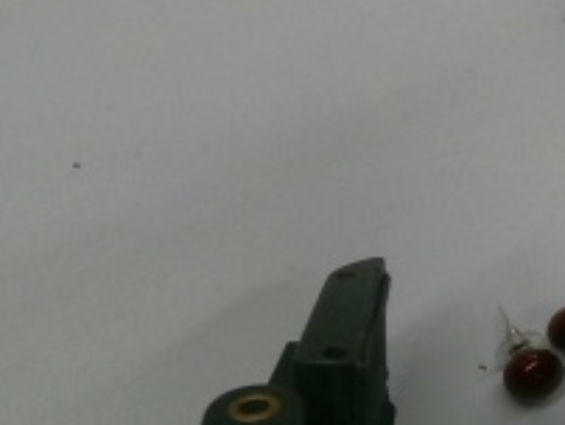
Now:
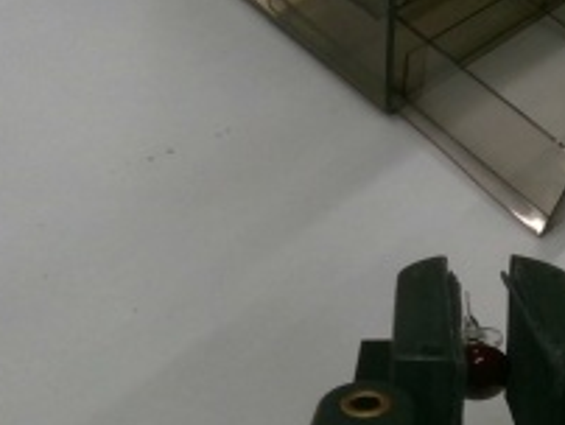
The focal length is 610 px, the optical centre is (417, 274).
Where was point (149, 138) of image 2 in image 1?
[560, 2]
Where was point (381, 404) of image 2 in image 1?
on the gripper
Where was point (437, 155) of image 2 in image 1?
out of view
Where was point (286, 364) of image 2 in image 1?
out of view
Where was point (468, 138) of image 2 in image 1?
out of view
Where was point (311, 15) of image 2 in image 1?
out of view
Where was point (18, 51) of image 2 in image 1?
out of view
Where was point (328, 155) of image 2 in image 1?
out of view
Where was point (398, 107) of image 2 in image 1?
out of view
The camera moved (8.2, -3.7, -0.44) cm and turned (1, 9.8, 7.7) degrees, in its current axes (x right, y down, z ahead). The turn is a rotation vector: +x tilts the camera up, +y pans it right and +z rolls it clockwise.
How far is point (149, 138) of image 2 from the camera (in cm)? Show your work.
Same point in image 1: (560, 2)
Lens distortion: small
With the camera's turn undone = (560, 2) rotated by (-1, -9.8, -7.7) degrees = (417, 11)
Disparity in x = 417 − 149 = 268 px
Pixels from centre = 417 − 417 = 0 px
Depth = (focal length × move right − pixels from centre × move ahead) / disparity = (610 × 8.2 − 0 × (-0.44)) / 268 = (5002 − 0) / 268 = 5002 / 268 = 18.7 cm
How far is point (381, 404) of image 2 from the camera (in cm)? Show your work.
Same point in image 1: it moves with the camera, so can't triangulate
Estimated depth ≈ 7.0 cm
